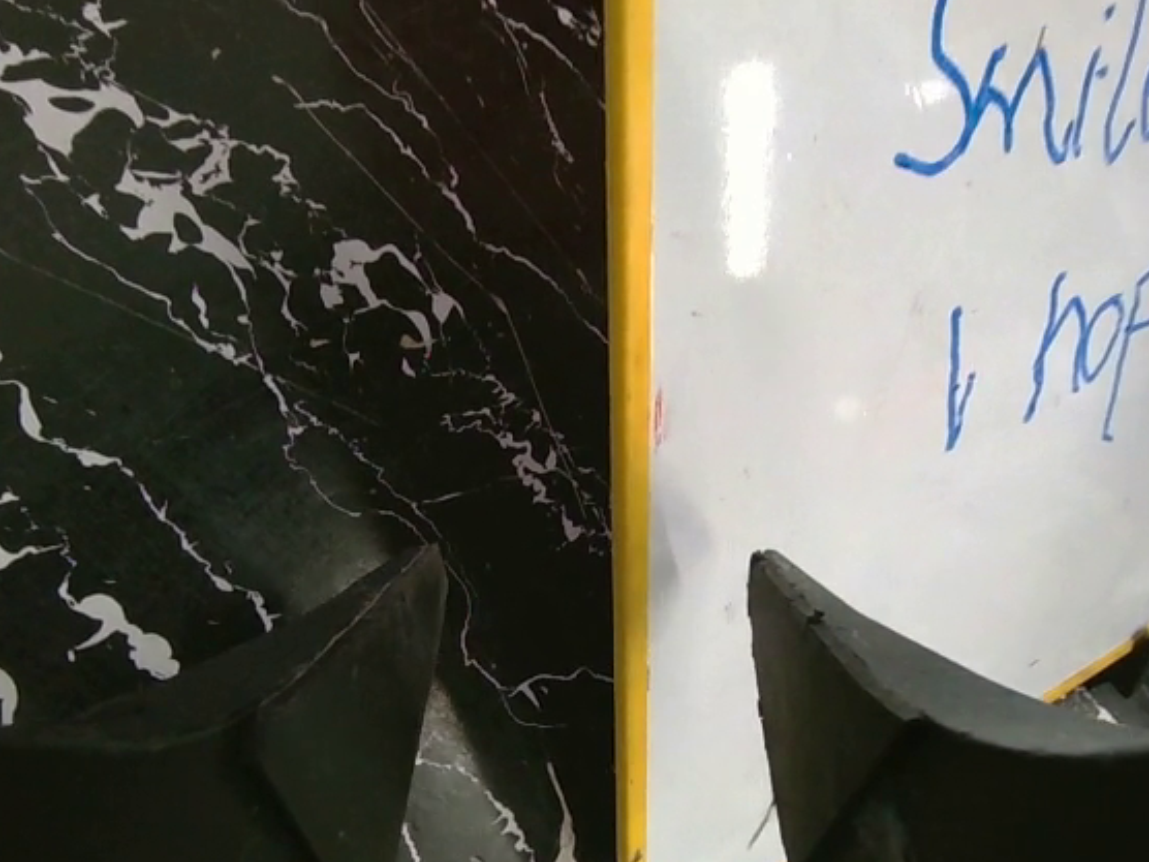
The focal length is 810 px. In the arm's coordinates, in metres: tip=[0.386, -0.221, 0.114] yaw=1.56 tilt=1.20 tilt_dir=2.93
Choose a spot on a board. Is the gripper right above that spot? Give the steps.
Board: pixel (935, 209)
Spot straight below the gripper: (440, 616)
Offset right in the image ~ 0.062 m
Offset up in the image ~ 0.077 m
Image right, in the arm's axes = (cos(yaw), sin(yaw)) = (cos(1.56), sin(1.56)) = (0.011, 1.000)
Image up, in the arm's axes = (-sin(yaw), cos(yaw)) = (-1.000, 0.011)
Move = offset right * image right + offset up * image up = 0.062 * (0.011, 1.000) + 0.077 * (-1.000, 0.011) = (-0.076, 0.063) m
Target = tip + move = (0.386, -0.221) + (-0.076, 0.063) = (0.310, -0.158) m
Distance to move = sqrt((-0.076)**2 + 0.063**2) = 0.099 m
Lined up (within 0.02 m)? 0.099 >= 0.02, so no
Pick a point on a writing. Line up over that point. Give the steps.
Writing: pixel (1127, 118)
Spot straight below the gripper: (440, 616)
Offset right in the image ~ 0.120 m
Offset up in the image ~ 0.112 m
Image right, in the arm's axes = (cos(yaw), sin(yaw)) = (cos(1.56), sin(1.56)) = (0.011, 1.000)
Image up, in the arm's axes = (-sin(yaw), cos(yaw)) = (-1.000, 0.011)
Move = offset right * image right + offset up * image up = 0.120 * (0.011, 1.000) + 0.112 * (-1.000, 0.011) = (-0.111, 0.121) m
Target = tip + move = (0.386, -0.221) + (-0.111, 0.121) = (0.275, -0.100) m
Distance to move = sqrt((-0.111)**2 + 0.121**2) = 0.164 m
Lined up to begin with (within 0.02 m)? 0.164 >= 0.02, so no
